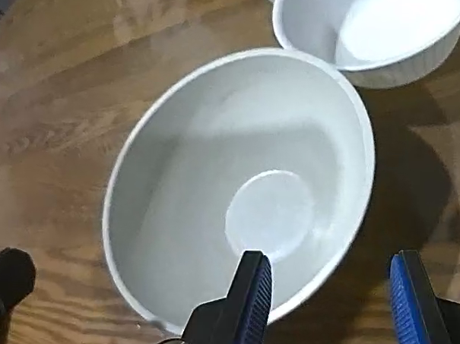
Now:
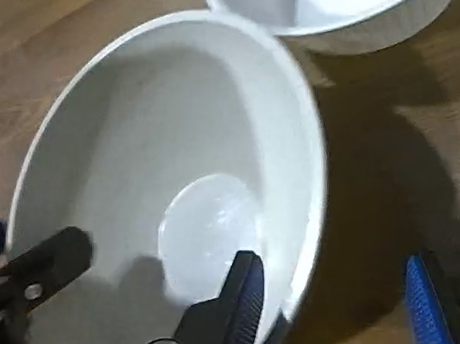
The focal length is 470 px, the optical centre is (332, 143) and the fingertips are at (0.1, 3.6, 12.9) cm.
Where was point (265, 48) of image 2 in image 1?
[332, 78]
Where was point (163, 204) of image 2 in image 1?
[230, 194]
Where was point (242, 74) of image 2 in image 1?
[310, 97]
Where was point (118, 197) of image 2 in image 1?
[192, 190]
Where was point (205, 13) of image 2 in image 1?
[280, 50]
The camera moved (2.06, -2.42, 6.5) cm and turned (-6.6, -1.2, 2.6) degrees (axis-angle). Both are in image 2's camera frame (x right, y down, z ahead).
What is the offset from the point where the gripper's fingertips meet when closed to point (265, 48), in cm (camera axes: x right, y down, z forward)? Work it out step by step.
Match in image 1: (332, 78)
Lens distortion: small
With the camera's turn undone = (332, 78) rotated by (6.6, 1.2, -2.6) degrees = (338, 22)
Disparity in x = 338 − 265 = 73 px
Pixels from centre = 338 − 332 = 6 px
Depth = (focal length × move right − pixels from centre × move ahead) / disparity = (470 × 2.06 − 6 × 6.5) / 73 = (968.2 − 39) / 73 = 929.2 / 73 = 12.7 cm
Right of the camera = (x − centre x) × depth / focal length = (265 − 332) × 12.7 / 470 = -1.8 cm
Down from the camera = (y − centre y) × depth / focal length = (48 − 143) × 12.7 / 470 = -2.6 cm
Offset = (right, down, depth) − fingertips = (-1.8, -2.6, 12.7) − (0.1, 3.6, 12.9) = (-1.9, -6.2, -0.2) cm
Would the fingertips close on that exact spot? no
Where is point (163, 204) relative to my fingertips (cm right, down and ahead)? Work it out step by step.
Match in image 1: (230, 194)
Lens distortion: too large to triangulate
Depth by eye ≈ 18.8 cm
Right of the camera ≈ -7.1 cm
Down from the camera ≈ 2.6 cm
Offset = (right, down, depth) − fingertips = (-7.1, 2.6, 18.8) − (0.1, 3.6, 12.9) = (-7.2, -1.0, 5.9) cm
Would the fingertips close on that exact spot? no
